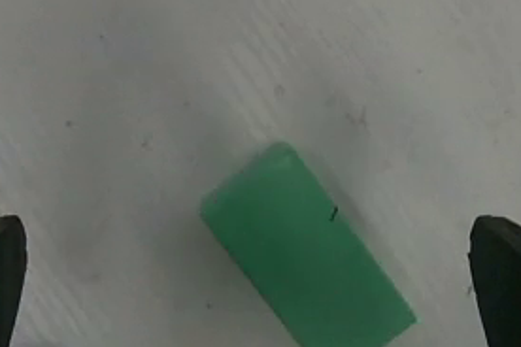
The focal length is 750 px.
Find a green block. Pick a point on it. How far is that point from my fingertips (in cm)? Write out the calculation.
Where the fingertips would meet: at (251, 214), depth ~ 14.9 cm
Green block: at (270, 215), depth ~ 18.9 cm
Forward = object depth - fingertip depth = 18.9 - 14.9 = 4.0 cm
Right of the fingertips ~ 0.5 cm
Down from the fingertips ~ 0.5 cm
Straight-line distance = sqrt(forward**2 + right**2 + down**2) = sqrt(4.0**2 + 0.5**2 + 0.5**2) = 4.1 cm
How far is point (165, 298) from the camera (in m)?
0.20
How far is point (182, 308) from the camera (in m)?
0.21
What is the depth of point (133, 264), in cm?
20.3
